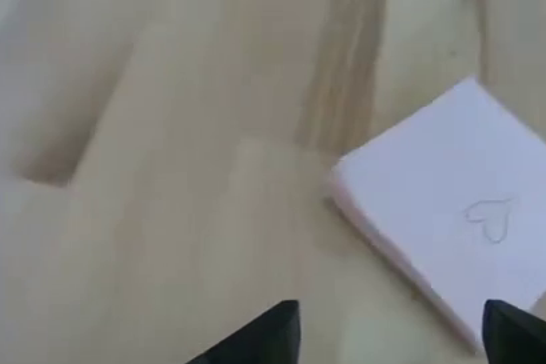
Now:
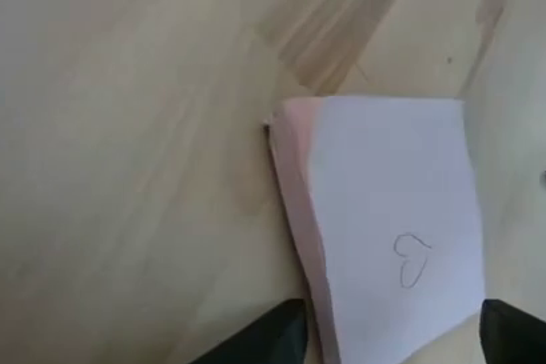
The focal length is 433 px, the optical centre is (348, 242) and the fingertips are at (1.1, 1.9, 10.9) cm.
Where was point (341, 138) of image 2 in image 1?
[379, 174]
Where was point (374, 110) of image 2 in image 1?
[396, 138]
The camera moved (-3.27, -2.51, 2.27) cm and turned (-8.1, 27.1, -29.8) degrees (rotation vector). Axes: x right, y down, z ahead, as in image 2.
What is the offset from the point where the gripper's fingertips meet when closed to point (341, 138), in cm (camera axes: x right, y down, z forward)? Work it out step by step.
Same point in image 1: (379, 174)
Lens distortion: small
Without the rotation = (379, 174) rotated by (8.1, -27.1, 29.8) degrees = (223, 76)
Disparity in x = 223 − 341 = -118 px
Pixels from centre = 223 − 348 = -125 px
Depth = (focal length × move right − pixels from centre × move ahead) / disparity = (433 × (-3.27) − (-125) × 2.27) / (-118) = (-1415.91 − (-283.75)) / (-118) = -1132.16 / (-118) = 9.6 cm
Right of the camera = (x − centre x) × depth / focal length = (341 − 348) × 9.6 / 433 = -0.2 cm
Down from the camera = (y − centre y) × depth / focal length = (138 − 242) × 9.6 / 433 = -2.3 cm
Offset = (right, down, depth) − fingertips = (-0.2, -2.3, 9.6) − (1.1, 1.9, 10.9) = (-1.3, -4.2, -1.3) cm
Between the fingers? no
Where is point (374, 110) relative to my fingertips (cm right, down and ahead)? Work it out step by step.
Same point in image 1: (396, 138)
Lens distortion: small
Without the rotation = (396, 138) rotated by (8.1, -27.1, 29.8) degrees = (259, 54)
Disparity in x = 259 − 374 = -115 px
Pixels from centre = 259 − 348 = -89 px
Depth = (focal length × move right − pixels from centre × move ahead) / disparity = (433 × (-3.27) − (-89) × 2.27) / (-115) = (-1415.91 − (-202.03)) / (-115) = -1213.88 / (-115) = 10.6 cm
Right of the camera = (x − centre x) × depth / focal length = (374 − 348) × 10.6 / 433 = 0.6 cm
Down from the camera = (y − centre y) × depth / focal length = (110 − 242) × 10.6 / 433 = -3.2 cm
Offset = (right, down, depth) − fingertips = (0.6, -3.2, 10.6) − (1.1, 1.9, 10.9) = (-0.5, -5.1, -0.3) cm
Between the fingers? no
